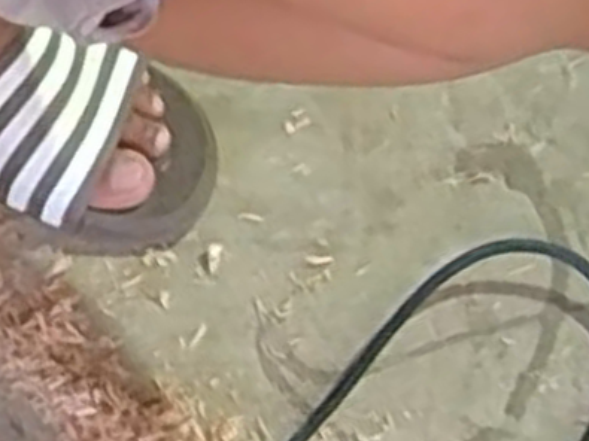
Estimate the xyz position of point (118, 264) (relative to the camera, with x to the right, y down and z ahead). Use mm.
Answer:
(-89, 22, 564)

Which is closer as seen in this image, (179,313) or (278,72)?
(278,72)

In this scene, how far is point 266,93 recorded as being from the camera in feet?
2.049

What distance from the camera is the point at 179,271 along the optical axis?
56.4 centimetres

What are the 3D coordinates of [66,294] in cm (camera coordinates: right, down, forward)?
(-11.4, 3.7, 55.2)

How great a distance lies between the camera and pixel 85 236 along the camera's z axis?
0.563m

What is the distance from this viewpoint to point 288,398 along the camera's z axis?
1.730 ft

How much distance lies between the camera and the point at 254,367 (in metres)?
0.536

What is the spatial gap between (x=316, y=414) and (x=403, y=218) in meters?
0.119

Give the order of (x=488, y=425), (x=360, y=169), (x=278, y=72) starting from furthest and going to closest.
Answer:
1. (x=360, y=169)
2. (x=488, y=425)
3. (x=278, y=72)

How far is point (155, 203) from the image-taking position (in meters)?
0.565

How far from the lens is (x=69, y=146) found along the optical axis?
0.554 m

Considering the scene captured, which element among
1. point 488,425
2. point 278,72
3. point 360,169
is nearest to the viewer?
point 278,72

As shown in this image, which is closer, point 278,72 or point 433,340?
point 278,72

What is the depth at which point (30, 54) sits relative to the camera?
0.533m

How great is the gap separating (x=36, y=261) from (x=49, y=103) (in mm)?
81

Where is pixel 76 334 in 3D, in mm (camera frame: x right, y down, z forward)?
(-106, 55, 539)

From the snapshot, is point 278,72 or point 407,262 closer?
point 278,72

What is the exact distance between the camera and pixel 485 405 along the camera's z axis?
0.529 metres

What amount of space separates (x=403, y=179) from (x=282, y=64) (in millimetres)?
256

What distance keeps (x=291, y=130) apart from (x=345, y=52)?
0.293 metres

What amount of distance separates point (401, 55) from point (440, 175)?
295 millimetres

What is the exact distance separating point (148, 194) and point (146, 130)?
0.037 m
